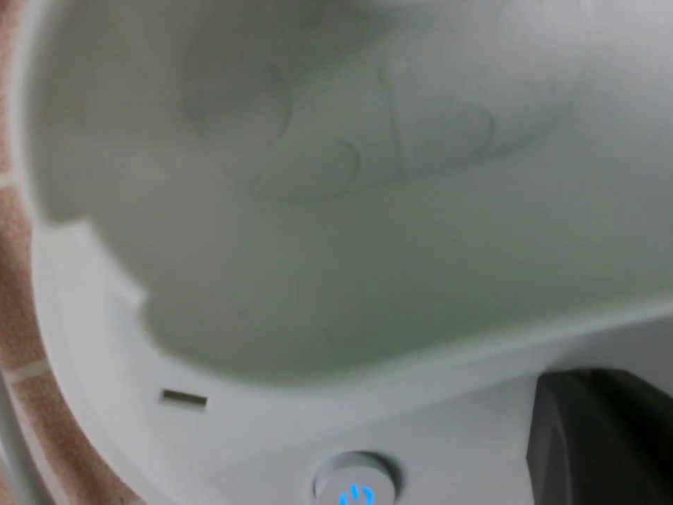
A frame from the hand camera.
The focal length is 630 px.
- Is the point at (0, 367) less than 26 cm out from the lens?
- Yes
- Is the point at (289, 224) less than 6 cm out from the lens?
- No
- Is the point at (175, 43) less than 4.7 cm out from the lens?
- No
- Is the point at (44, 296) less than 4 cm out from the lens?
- No
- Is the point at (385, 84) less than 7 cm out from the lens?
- No
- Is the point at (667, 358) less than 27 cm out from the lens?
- Yes
